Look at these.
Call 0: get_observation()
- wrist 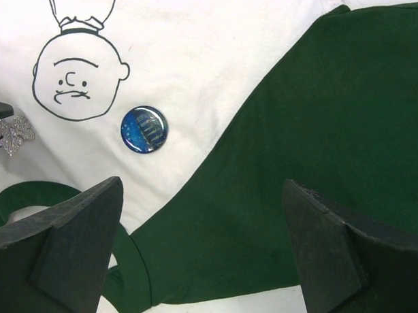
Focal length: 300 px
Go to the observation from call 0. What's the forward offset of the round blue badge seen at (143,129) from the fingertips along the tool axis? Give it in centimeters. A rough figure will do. 11cm
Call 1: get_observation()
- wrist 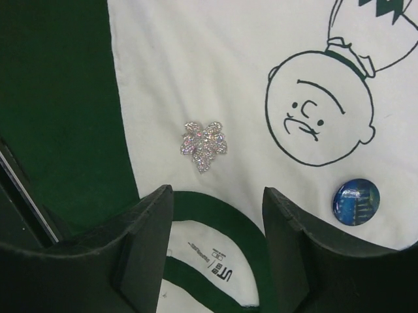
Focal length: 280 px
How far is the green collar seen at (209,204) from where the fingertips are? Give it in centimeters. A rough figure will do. 10cm
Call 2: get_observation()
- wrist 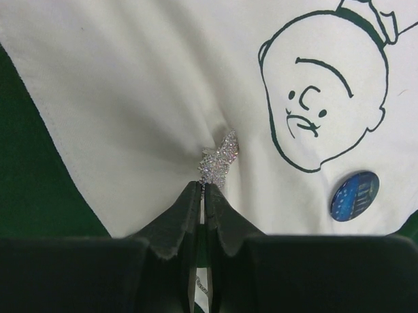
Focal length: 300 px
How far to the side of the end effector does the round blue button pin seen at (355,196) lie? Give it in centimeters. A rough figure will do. 11cm to the right
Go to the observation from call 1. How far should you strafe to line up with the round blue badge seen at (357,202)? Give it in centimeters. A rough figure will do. 12cm to the right
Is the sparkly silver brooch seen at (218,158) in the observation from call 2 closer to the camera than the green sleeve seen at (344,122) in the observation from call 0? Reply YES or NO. YES
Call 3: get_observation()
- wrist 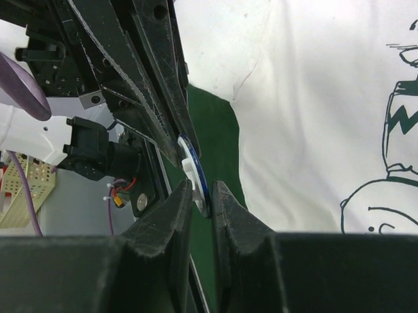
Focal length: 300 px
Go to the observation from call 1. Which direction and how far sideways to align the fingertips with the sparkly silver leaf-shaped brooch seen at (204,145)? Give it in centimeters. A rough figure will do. 1cm to the left
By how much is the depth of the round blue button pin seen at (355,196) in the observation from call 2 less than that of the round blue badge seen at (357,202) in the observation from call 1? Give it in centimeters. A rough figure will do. 3cm
